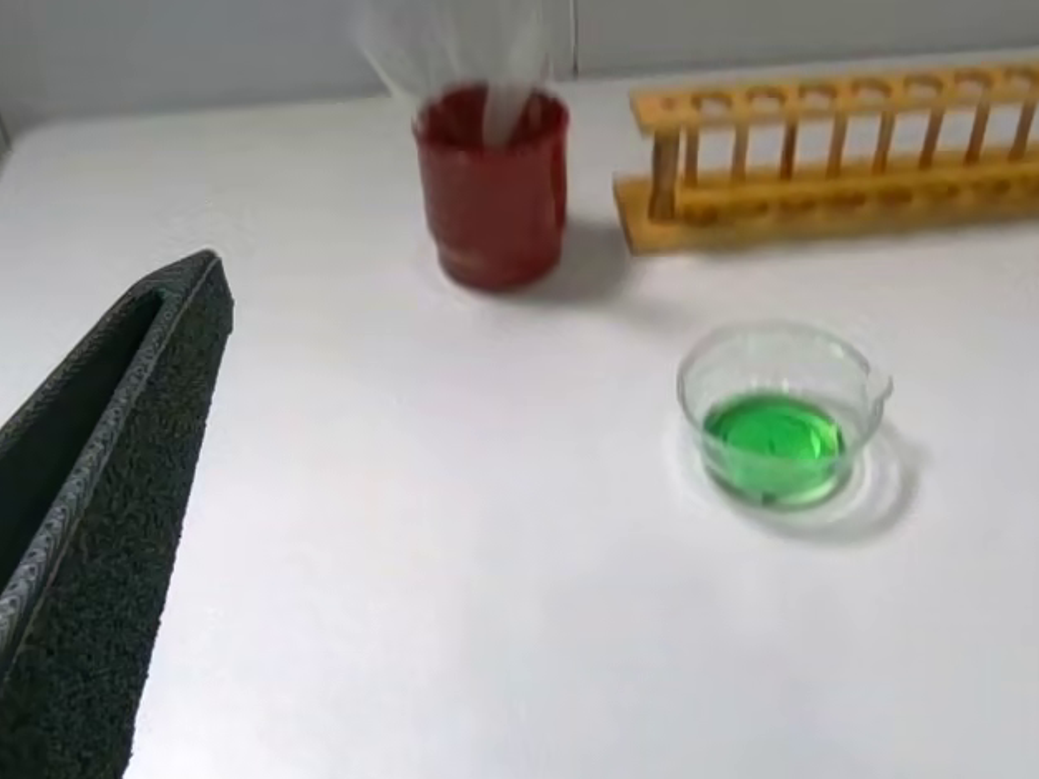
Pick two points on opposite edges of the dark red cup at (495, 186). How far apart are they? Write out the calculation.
Physical span ≈ 7.3 cm
Edges: (423, 185), (566, 188)
Span in the image = √((566 − 423)² + (188 − 185)²) = 143 px
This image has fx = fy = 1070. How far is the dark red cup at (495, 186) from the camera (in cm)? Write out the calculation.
Distance = focal length × physical span ÷ span in the image = 1070 × 7.3 ÷ 143 = 54.6 cm
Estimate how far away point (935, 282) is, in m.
0.572
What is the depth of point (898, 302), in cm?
56.0
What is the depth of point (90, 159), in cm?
68.8
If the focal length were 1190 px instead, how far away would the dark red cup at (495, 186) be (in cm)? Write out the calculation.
Distance = focal length × physical span ÷ span in the image = 1190 × 7.3 ÷ 143 = 60.7 cm
